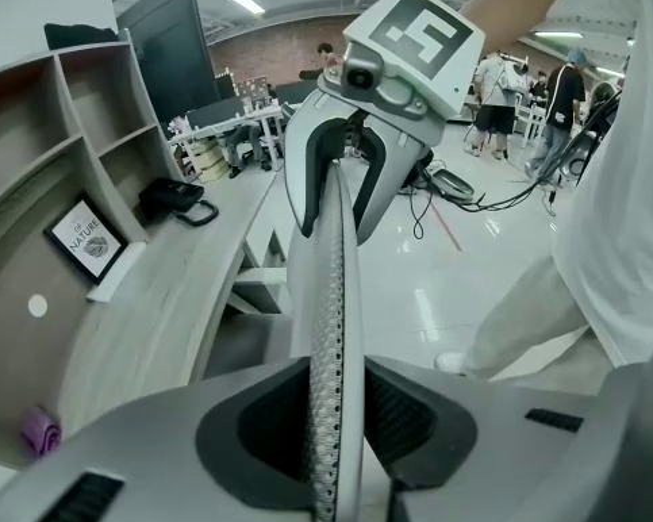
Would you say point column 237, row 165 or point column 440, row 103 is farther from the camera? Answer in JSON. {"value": "point column 237, row 165"}
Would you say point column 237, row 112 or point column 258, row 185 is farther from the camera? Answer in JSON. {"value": "point column 237, row 112"}
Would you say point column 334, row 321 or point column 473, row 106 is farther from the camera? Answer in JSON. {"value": "point column 473, row 106"}
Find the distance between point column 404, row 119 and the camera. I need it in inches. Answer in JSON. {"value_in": 5}
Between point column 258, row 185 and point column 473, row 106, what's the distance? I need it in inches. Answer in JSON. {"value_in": 163}
